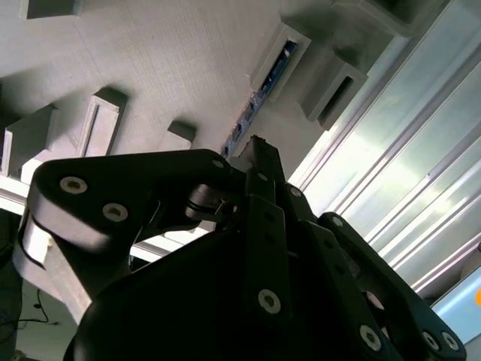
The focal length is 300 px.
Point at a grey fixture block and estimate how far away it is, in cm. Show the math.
Position in the image: (107, 103)
Edge pixels: (86, 119), (116, 129)
Apparent span = √((116 − 86)² + (129 − 119)²) = 32 px
Real span ≈ 1.8 cm
Depth = focal length × real span ÷ apparent span = 300 × 1.8 ÷ 32 = 16.9 cm
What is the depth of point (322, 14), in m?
0.158
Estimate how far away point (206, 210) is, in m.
0.112
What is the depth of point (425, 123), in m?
0.196
